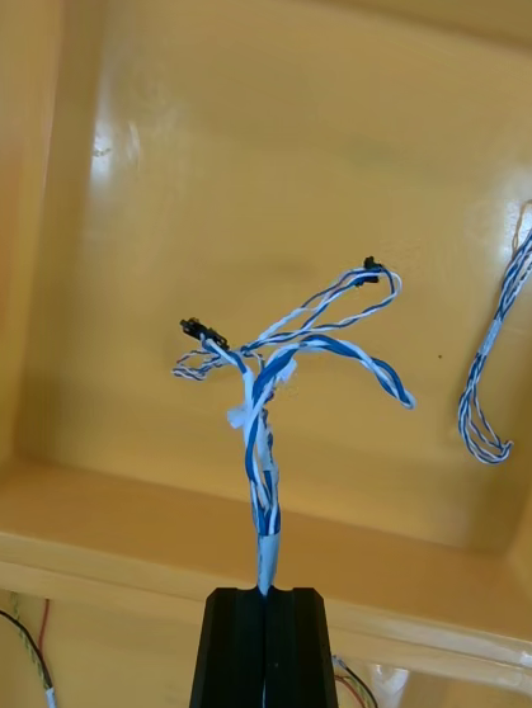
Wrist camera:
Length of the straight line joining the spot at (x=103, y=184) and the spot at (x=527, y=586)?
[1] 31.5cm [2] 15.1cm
1
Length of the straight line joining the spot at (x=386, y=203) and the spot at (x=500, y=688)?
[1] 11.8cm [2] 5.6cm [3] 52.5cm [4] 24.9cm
4
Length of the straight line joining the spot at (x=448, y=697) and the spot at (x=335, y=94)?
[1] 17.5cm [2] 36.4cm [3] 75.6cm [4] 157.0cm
2
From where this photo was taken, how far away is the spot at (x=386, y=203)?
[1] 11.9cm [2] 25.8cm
2
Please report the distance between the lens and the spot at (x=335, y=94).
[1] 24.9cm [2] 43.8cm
1
